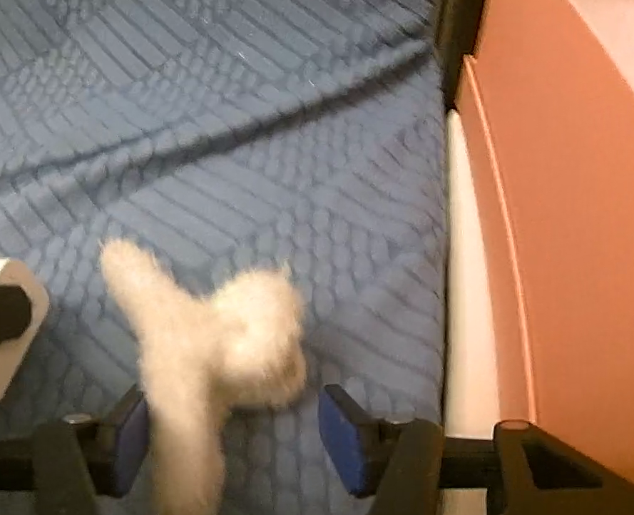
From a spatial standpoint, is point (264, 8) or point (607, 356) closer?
point (607, 356)

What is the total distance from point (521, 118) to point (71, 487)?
209 mm

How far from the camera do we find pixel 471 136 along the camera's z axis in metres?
0.28

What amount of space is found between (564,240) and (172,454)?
0.437 ft

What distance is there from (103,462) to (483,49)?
276mm

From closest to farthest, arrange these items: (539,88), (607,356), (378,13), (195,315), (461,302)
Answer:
1. (607,356)
2. (195,315)
3. (539,88)
4. (461,302)
5. (378,13)

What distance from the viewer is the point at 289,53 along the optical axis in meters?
0.31

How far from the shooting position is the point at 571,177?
15.6cm

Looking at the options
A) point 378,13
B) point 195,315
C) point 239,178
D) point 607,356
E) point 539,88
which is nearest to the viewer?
point 607,356

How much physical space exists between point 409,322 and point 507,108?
10.8 cm

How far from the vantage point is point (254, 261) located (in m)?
0.23

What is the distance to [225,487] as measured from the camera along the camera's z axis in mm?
165

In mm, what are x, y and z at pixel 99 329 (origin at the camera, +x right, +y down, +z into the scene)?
(-87, 29, 200)

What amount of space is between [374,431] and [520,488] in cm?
3.6

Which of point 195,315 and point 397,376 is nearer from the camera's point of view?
point 195,315

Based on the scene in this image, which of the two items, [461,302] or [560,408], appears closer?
[560,408]

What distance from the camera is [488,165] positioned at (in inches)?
9.65

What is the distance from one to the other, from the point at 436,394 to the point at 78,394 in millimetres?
138

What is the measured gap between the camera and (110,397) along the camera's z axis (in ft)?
0.60

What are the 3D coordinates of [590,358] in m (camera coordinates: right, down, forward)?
(0.076, 0.027, 0.130)

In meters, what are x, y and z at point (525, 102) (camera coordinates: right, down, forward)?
(0.088, -0.064, 0.202)

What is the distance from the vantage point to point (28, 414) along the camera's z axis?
0.568 ft

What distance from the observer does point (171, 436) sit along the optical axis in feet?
0.42
